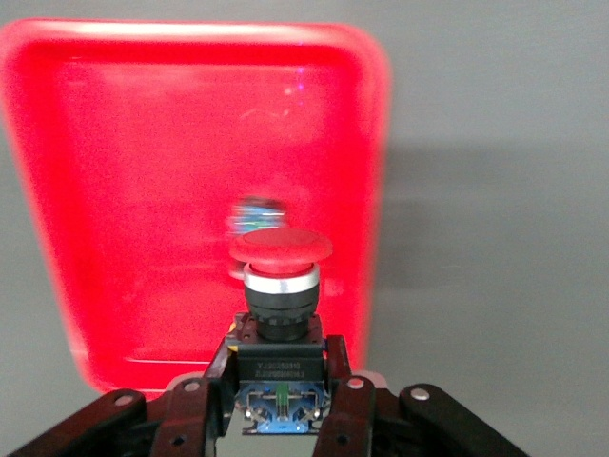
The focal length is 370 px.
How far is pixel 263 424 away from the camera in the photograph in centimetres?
14.9

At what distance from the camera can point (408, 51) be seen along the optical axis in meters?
0.267

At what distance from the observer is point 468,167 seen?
300 mm

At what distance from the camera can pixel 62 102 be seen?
0.280 m

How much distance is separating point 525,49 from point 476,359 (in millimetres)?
286

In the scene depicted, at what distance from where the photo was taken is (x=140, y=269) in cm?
33.8

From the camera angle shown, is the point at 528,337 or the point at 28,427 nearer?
the point at 528,337

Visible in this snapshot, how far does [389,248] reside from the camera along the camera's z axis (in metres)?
0.329

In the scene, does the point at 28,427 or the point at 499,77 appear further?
the point at 28,427

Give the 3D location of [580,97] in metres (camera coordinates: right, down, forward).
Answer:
(0.208, -0.103, 0.279)

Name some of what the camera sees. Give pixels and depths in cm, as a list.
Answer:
- red-capped button (279, 287): 14.2 cm
- red tray (125, 143): 29.3 cm

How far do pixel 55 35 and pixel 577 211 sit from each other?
42.6 cm

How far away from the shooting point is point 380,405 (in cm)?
11.3

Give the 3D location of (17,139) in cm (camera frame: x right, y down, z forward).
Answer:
(-21.4, -6.9, 27.0)

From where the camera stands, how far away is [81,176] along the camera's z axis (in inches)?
11.95

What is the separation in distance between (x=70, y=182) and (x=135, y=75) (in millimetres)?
105

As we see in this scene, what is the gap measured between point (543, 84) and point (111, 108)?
12.97 inches

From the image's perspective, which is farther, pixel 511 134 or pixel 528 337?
pixel 528 337
